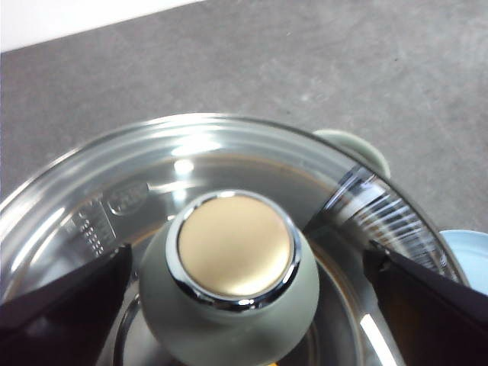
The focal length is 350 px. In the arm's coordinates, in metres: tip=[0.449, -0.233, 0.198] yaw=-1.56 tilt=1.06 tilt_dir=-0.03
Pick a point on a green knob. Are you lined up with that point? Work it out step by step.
Green knob: pixel (234, 252)
Where the gripper would land, going straight down: (249, 253)
Error right in the image ≈ -0.006 m
Error up in the image ≈ -0.006 m
Image right, in the arm's axes = (cos(yaw), sin(yaw)) = (cos(-1.56), sin(-1.56)) = (0.011, -1.000)
Image up, in the arm's axes = (-sin(yaw), cos(yaw)) = (1.000, 0.011)
Move = error right × image right + error up × image up = -0.006 × (0.011, -1.000) + (-0.006) × (1.000, 0.011) = (-0.006, 0.006) m
Goal = tip + move = (0.449, -0.233) + (-0.006, 0.006) = (0.443, -0.227) m
Distance to move = √((-0.006)² + 0.006²) = 0.008 m
Lined up (within 0.02 m)? 0.008 < 0.02, so yes
